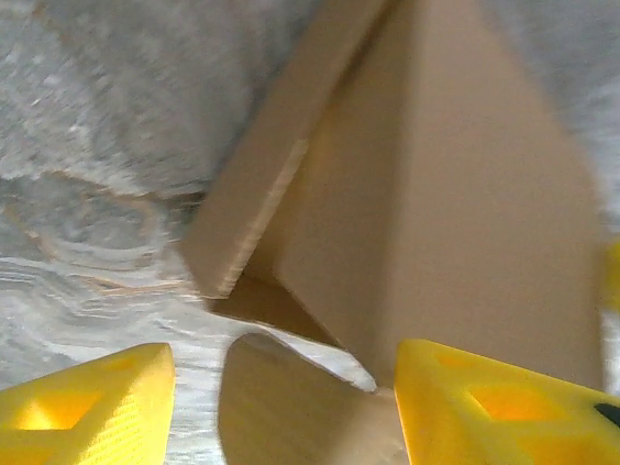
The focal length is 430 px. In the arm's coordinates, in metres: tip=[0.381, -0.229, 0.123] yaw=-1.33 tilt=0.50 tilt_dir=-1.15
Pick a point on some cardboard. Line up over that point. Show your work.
Cardboard: at (403, 195)
Spot straight below the gripper: (164, 210)
Gap right in the picture ≈ 0.046 m
Gap up in the picture ≈ 0.026 m
Picture right, in the arm's axes = (cos(yaw), sin(yaw)) = (cos(-1.33), sin(-1.33)) = (0.238, -0.971)
Picture up, in the arm's axes = (-sin(yaw), cos(yaw)) = (0.971, 0.238)
Move = gap right × picture right + gap up × picture up = 0.046 × (0.238, -0.971) + 0.026 × (0.971, 0.238) = (0.036, -0.038) m
Goal = tip + move = (0.381, -0.229) + (0.036, -0.038) = (0.417, -0.267) m
Distance to move = √(0.036² + (-0.038)²) = 0.052 m
Already lined up (within 0.02 m)? 0.052 ≥ 0.02, so no
